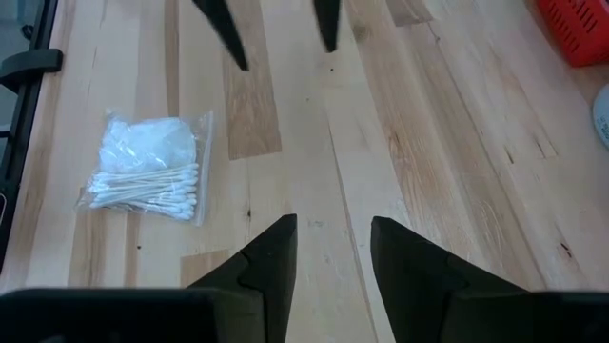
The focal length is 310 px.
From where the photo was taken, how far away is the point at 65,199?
25.8cm

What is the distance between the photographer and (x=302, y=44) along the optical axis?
309mm

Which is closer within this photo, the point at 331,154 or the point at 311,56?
the point at 331,154

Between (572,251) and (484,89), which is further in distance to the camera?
(484,89)

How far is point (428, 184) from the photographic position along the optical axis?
24.4 cm

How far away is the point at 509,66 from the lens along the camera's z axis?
28.3cm

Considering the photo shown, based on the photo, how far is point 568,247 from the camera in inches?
8.62

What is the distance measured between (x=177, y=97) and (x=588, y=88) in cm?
37.0

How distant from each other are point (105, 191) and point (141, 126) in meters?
0.06

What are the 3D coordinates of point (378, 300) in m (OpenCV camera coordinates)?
(0.051, 0.088, 0.214)

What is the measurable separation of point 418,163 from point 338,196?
0.235 feet

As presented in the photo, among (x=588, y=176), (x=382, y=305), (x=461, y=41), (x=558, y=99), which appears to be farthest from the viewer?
(x=461, y=41)

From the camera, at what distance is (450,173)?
0.25m

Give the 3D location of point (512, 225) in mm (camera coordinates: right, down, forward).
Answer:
(154, 39, 227)

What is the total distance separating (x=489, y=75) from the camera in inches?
11.02

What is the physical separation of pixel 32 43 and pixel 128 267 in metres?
0.28

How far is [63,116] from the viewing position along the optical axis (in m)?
0.29

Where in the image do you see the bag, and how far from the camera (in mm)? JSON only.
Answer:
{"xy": [147, 166], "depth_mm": 238}
